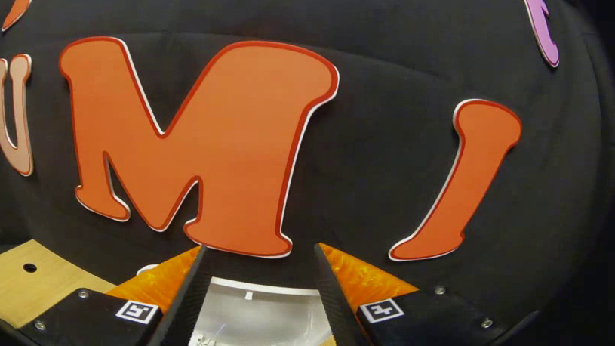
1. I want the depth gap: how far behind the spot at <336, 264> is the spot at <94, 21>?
0.023 meters
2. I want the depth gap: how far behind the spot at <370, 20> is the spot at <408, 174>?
0.084 meters
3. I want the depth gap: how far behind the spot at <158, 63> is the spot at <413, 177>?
0.093 meters
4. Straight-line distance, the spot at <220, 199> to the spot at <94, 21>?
0.315 meters
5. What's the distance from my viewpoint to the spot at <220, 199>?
0.270 meters
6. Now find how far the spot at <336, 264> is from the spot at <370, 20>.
0.250 meters
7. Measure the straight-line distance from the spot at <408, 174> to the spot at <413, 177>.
0.010 meters
